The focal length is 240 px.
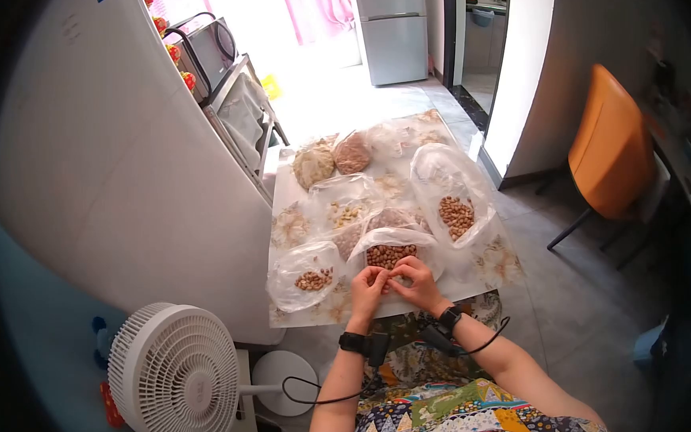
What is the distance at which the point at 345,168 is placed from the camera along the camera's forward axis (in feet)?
2.255

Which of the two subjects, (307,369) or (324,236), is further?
(307,369)

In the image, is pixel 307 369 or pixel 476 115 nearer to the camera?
pixel 307 369

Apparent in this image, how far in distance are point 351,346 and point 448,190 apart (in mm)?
454

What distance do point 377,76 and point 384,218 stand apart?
1668 mm

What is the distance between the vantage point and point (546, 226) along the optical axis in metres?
1.025

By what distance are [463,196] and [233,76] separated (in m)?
0.988

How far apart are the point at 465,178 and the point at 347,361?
1.714 feet

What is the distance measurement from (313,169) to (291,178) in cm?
10.5

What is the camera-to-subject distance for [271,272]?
506 millimetres

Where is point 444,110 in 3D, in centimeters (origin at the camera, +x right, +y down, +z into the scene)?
(71.2, -76.1, 154.6)

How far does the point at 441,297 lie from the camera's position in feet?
1.496

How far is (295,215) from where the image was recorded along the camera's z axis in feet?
2.228

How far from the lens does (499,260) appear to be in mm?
489

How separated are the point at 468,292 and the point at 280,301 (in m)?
0.419

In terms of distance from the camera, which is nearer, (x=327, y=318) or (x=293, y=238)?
(x=327, y=318)

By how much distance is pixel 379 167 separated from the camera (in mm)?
698

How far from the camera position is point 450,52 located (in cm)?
146.3

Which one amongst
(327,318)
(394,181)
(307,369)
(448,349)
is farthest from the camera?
(307,369)

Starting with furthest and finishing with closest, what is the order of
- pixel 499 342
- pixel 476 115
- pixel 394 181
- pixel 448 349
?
pixel 476 115
pixel 394 181
pixel 448 349
pixel 499 342

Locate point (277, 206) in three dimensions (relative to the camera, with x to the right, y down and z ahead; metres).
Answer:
(-0.201, -0.027, 0.700)

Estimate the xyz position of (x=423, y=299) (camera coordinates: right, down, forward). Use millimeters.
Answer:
(150, 165, 440)

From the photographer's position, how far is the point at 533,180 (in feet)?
3.580
